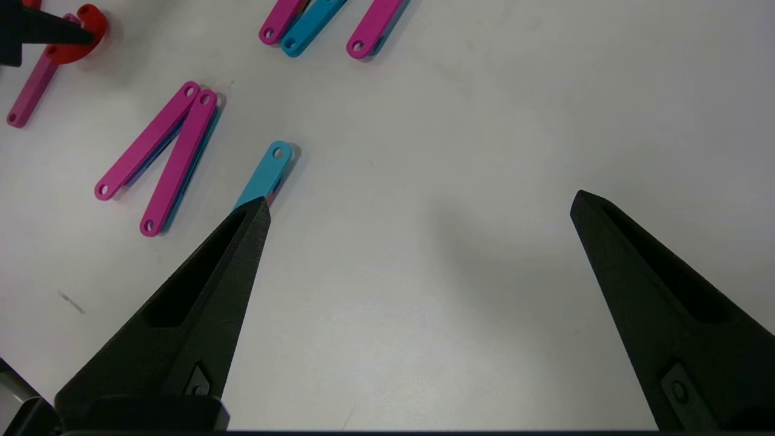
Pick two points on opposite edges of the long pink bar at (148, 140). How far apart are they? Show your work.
Real size ≈ 13.0 cm
Opposite edges: (98, 198), (197, 85)
Size in the image = √((197 − 98)² + (198 − 85)²) = 150 px
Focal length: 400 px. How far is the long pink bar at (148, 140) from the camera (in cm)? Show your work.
Distance = focal length × real size ÷ size in the image = 400 × 13.0 ÷ 150 = 34.7 cm
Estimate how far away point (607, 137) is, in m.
0.248
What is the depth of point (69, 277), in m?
0.338
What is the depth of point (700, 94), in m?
0.239
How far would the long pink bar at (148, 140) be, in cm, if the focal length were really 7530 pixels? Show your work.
Distance = focal length × real size ÷ size in the image = 7530 × 13.0 ÷ 150 = 652.6 cm
